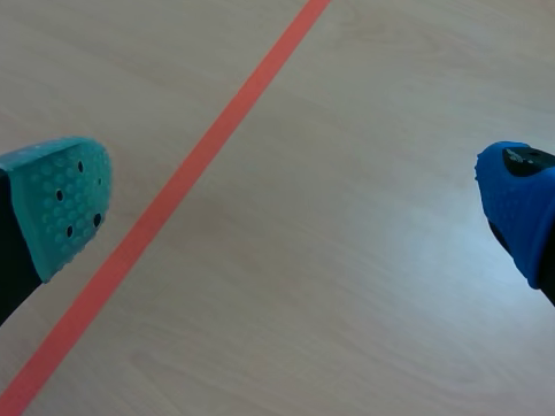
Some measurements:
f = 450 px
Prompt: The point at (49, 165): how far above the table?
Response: 0.25 m

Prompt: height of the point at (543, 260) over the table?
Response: 0.23 m

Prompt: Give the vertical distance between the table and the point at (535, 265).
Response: 0.23 m

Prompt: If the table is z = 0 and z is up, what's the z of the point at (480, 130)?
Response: 0.00 m

